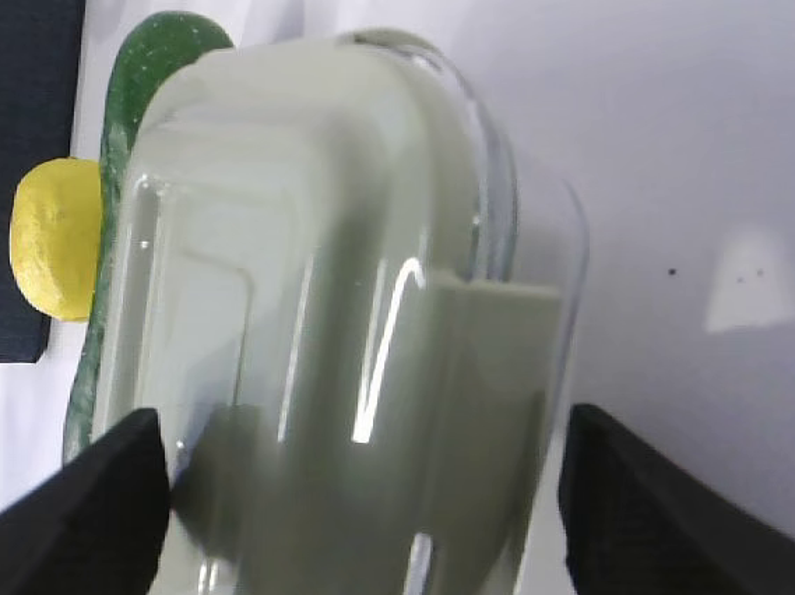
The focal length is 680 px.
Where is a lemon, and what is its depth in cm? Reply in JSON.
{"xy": [56, 208], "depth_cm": 26.9}
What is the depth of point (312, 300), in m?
0.090
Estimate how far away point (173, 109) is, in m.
0.129
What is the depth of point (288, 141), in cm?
9.6
